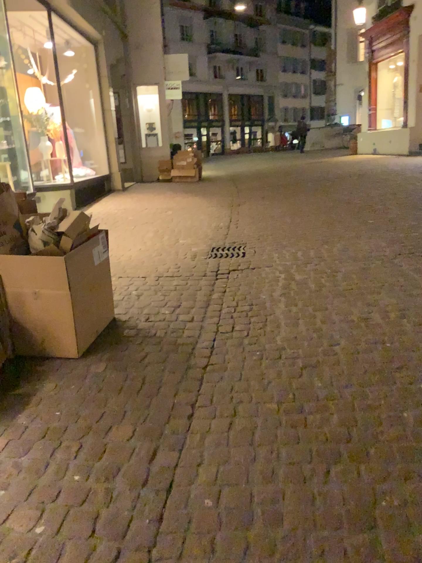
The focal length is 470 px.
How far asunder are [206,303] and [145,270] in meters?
0.97

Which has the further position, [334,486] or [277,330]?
[277,330]

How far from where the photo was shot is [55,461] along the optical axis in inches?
75.4

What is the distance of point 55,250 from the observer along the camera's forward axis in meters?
2.62

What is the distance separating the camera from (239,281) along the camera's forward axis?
376cm

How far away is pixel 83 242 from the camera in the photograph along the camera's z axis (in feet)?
9.23

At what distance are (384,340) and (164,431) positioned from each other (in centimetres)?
131

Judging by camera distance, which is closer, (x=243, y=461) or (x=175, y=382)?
(x=243, y=461)

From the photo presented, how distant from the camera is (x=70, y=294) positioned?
2.60 m

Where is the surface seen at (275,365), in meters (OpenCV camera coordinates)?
(0.35, 0.48, 2.49)

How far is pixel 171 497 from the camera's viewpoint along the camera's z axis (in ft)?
5.62

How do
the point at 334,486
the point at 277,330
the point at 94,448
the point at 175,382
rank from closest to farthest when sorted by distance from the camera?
the point at 334,486, the point at 94,448, the point at 175,382, the point at 277,330

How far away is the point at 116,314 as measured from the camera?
3297 millimetres

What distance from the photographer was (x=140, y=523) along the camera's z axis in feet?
5.32

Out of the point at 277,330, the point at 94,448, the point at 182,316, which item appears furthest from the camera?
the point at 182,316

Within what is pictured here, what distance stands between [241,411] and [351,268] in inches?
79.7

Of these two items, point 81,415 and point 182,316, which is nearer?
point 81,415

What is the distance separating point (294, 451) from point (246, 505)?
320 mm

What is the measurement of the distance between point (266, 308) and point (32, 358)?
153 centimetres

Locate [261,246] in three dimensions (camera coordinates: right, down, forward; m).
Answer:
(0.51, -0.29, 4.66)

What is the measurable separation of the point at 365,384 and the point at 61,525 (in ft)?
4.64

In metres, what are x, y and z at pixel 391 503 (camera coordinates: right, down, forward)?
(0.60, 0.76, 1.55)

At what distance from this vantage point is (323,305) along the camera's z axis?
3.14 m
